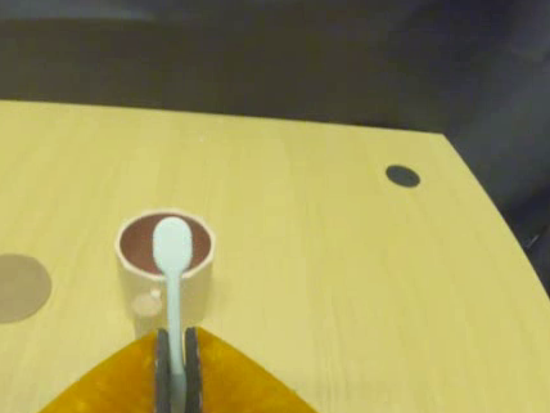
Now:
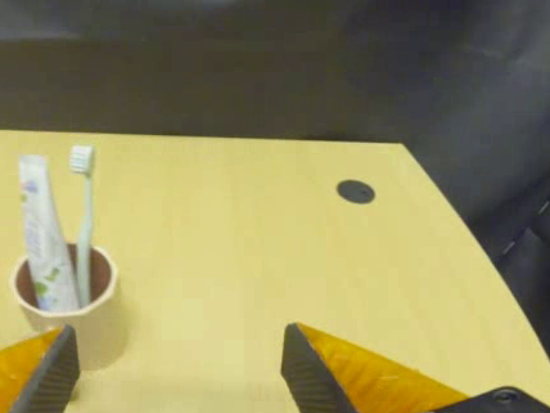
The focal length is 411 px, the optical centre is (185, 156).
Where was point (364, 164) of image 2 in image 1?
[410, 151]
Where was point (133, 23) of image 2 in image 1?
[204, 9]
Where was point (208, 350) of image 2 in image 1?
[279, 315]
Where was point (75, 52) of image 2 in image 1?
[146, 33]
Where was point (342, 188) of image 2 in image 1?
[390, 172]
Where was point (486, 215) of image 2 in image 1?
[518, 206]
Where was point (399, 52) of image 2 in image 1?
[447, 50]
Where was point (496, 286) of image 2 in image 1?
[524, 271]
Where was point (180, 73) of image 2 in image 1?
[246, 59]
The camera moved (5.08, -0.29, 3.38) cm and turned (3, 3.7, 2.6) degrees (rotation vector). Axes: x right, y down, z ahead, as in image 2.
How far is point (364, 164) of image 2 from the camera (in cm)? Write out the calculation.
Match in image 1: (410, 151)
Lens distortion: too large to triangulate
Estimated depth: about 54.8 cm
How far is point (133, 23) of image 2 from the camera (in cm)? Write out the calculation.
Match in image 1: (204, 9)
Lens distortion: too large to triangulate
Estimated depth: about 51.3 cm
